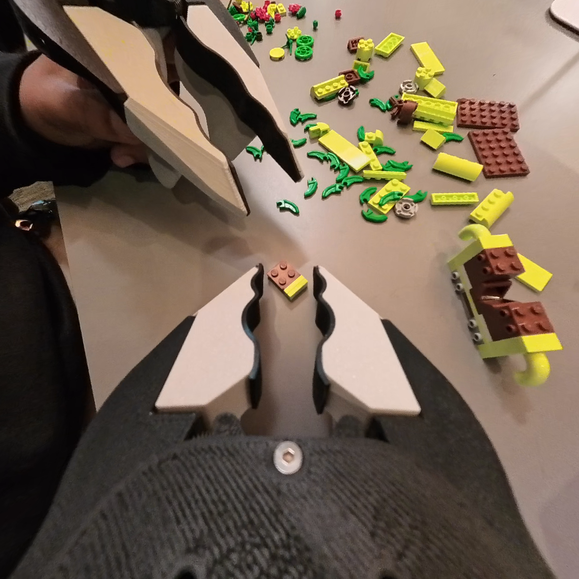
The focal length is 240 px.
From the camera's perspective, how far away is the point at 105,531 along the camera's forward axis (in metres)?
0.04

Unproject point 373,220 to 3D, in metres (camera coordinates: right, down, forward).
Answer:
(0.063, -0.051, 0.180)

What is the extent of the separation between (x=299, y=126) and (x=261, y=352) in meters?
0.20

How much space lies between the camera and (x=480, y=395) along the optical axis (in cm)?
13.9

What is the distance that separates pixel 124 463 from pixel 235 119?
0.17 m

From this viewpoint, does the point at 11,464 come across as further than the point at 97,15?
Yes

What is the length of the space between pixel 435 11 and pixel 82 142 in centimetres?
38.6

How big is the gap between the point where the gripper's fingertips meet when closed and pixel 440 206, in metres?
0.13

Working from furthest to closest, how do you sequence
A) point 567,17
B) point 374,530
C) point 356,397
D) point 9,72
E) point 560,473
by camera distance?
1. point 567,17
2. point 9,72
3. point 560,473
4. point 356,397
5. point 374,530

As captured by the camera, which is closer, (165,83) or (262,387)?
(165,83)

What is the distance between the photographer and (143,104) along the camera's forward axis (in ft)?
0.33

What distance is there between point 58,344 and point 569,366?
0.32m

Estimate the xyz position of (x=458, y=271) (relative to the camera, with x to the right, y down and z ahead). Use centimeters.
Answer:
(11.0, -1.2, 15.8)

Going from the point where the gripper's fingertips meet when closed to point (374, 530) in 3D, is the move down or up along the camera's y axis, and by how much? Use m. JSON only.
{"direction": "down", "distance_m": 0.055}

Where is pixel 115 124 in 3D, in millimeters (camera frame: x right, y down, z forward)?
(-100, -95, 140)

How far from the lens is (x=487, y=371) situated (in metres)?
0.14

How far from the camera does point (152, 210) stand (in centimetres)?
19.5

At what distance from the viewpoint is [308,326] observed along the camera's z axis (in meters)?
0.16

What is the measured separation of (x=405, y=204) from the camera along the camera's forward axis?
182 millimetres

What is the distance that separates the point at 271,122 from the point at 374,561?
16.8cm

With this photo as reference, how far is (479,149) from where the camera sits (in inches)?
7.78

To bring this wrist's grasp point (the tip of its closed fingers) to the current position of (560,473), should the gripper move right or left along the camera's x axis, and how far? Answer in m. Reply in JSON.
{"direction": "right", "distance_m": 0.138}

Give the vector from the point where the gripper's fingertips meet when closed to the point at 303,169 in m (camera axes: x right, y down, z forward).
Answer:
(0.011, -0.086, 0.050)

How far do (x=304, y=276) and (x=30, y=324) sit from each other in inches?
6.97

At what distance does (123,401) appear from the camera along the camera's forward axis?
0.06m

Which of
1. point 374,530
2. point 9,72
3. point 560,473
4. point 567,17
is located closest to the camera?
point 374,530

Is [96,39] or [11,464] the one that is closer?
[96,39]
